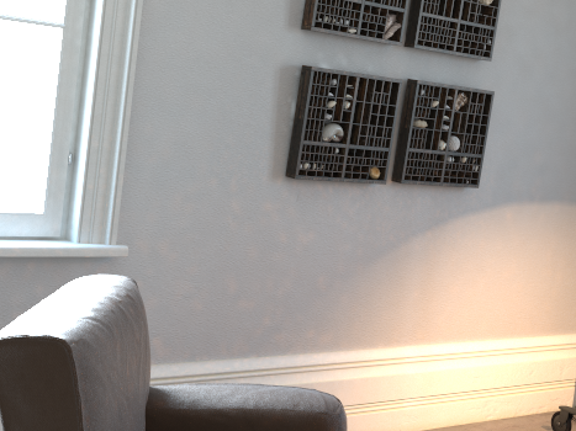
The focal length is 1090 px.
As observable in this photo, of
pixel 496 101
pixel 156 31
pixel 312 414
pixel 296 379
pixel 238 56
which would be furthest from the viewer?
pixel 496 101

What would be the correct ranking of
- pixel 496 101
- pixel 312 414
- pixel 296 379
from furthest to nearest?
1. pixel 496 101
2. pixel 296 379
3. pixel 312 414

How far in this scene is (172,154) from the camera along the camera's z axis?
12.1 ft

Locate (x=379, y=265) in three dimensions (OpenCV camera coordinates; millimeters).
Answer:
(365, 198, 4398)

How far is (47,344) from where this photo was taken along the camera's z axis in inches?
85.0

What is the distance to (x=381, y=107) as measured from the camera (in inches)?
166

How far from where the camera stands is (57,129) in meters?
3.45

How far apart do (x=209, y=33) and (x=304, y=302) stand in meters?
1.11

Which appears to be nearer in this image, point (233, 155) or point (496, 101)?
point (233, 155)

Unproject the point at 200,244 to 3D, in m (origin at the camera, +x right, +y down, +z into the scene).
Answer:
(-0.31, 0.10, 3.82)

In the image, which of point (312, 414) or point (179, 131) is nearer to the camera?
point (312, 414)

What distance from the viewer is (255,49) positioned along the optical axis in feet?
12.6

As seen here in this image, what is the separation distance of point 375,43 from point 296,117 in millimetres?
493

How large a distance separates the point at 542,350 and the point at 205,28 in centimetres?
240

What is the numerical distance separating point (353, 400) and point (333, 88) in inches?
49.2

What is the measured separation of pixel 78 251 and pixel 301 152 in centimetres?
95

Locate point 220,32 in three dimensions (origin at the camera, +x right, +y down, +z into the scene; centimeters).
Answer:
(-23, -63, 373)

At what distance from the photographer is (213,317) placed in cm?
391

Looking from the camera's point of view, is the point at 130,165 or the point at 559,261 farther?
the point at 559,261

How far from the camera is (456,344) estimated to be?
4.76 meters

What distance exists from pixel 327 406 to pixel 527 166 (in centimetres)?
239

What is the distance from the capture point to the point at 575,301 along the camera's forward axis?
5.28 m

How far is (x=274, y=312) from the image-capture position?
4086 mm
